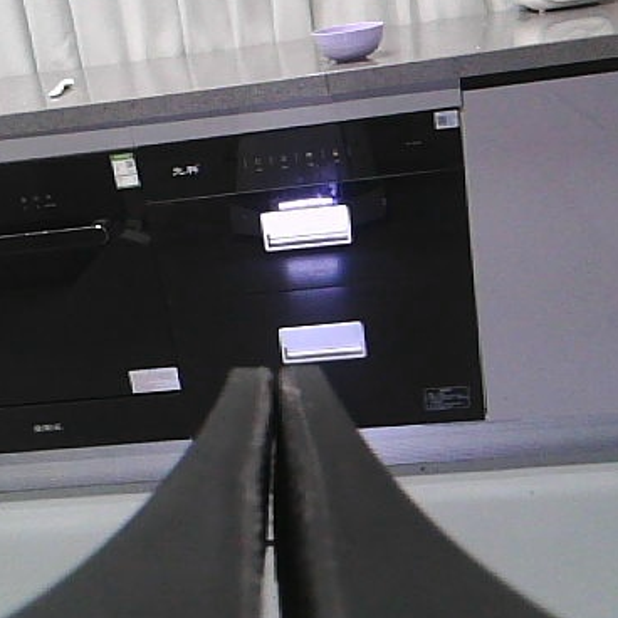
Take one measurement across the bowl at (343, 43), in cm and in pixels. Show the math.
True span ~ 11.1 cm
Edge pixels: (319, 48), (379, 36)
Apparent span = sqrt((379 - 319)**2 + (48 - 36)**2) = 61 px
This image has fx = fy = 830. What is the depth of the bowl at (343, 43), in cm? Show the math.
Distance = focal length * true span / apparent span = 830 * 11.1 / 61 = 151.0 cm
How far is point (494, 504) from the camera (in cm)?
154.4
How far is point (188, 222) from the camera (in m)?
1.51
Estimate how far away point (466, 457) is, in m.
1.64
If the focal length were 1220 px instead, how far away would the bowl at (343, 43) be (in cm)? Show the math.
Distance = focal length * true span / apparent span = 1220 * 11.1 / 61 = 222.0 cm
